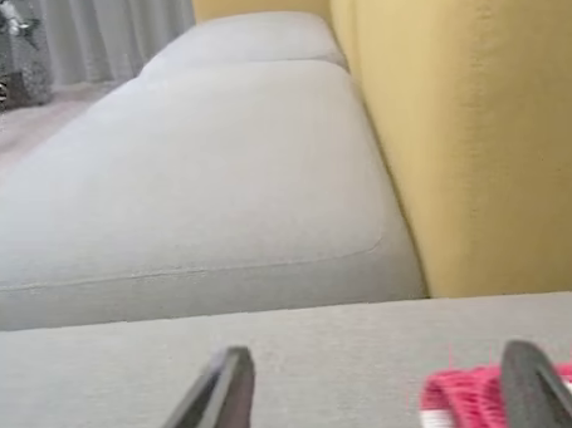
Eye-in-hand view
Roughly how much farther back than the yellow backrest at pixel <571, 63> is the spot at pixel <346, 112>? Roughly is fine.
631 mm
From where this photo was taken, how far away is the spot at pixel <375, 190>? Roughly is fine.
758 mm
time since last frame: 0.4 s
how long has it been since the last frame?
it's been 0.4 s since the last frame.
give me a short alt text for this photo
gripper fingers over a grey and yellow sofa, next to some pink and white fabric.
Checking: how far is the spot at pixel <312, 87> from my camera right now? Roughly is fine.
1253 mm
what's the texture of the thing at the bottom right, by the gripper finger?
ribbed or knitted-looking
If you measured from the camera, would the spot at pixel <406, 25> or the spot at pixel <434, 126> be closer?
The spot at pixel <434, 126>
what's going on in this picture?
a gripper is reaching over a sofa with grey cushions and a yellow back, with a bit of pink and white fabric by one of its fingers.
